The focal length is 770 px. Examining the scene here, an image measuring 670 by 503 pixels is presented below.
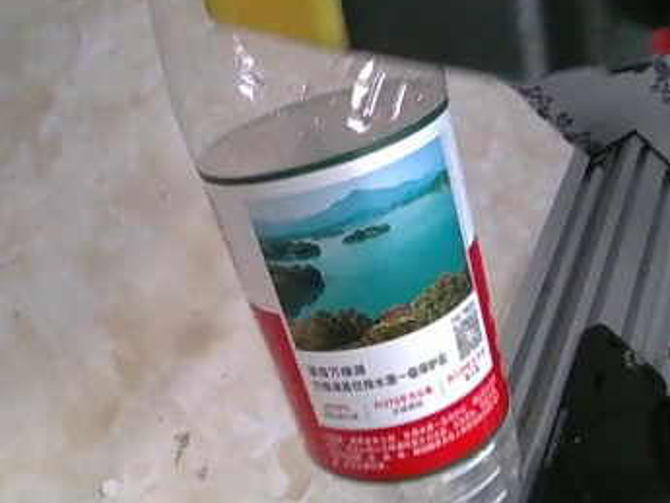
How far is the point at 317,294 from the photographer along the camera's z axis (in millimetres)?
180

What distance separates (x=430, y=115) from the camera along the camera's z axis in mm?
172

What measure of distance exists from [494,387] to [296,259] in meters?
0.068

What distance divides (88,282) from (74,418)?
0.065 meters

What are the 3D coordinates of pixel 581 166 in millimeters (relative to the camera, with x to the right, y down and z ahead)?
(193, -67, 622)

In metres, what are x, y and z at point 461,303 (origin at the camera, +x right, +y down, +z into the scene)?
(0.030, 0.013, 0.189)

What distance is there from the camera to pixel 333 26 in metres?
0.135

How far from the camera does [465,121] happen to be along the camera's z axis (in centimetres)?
55.1

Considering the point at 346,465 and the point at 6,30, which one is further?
the point at 6,30

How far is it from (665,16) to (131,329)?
27.0 cm

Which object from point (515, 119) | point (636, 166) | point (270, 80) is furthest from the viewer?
point (636, 166)

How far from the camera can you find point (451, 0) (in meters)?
0.131

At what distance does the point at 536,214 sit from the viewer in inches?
21.76

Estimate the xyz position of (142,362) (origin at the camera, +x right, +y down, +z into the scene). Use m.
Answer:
(-0.090, 0.052, 0.349)

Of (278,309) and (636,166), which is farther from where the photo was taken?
(636,166)

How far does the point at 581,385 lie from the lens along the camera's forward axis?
490 millimetres

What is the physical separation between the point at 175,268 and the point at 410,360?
0.217m

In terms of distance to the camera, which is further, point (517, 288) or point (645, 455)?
point (517, 288)

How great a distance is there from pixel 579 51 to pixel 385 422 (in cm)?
10.1

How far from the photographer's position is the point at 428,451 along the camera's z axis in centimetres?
19.7

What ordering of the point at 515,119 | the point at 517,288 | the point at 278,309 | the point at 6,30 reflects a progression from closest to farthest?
the point at 278,309
the point at 6,30
the point at 517,288
the point at 515,119

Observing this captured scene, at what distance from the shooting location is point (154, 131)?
407 mm

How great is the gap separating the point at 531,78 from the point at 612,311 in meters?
0.450
